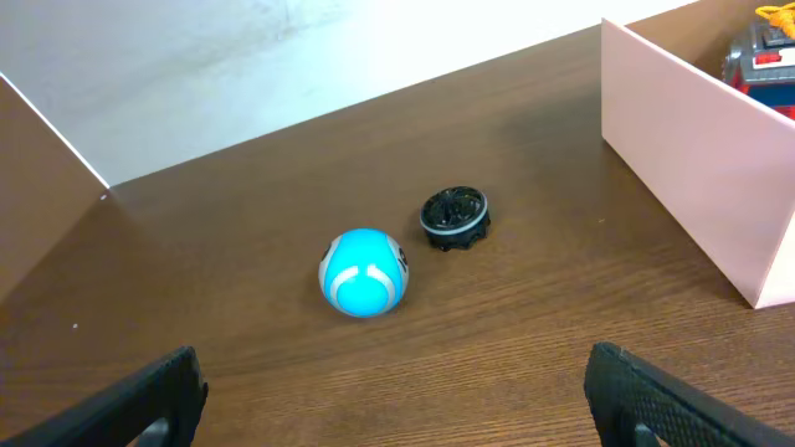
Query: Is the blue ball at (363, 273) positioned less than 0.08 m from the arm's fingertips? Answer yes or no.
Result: no
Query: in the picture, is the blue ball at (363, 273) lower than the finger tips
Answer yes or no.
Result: no
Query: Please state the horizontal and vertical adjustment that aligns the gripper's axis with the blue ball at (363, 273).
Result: left 0.021 m; down 0.066 m
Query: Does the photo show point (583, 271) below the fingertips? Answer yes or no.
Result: no
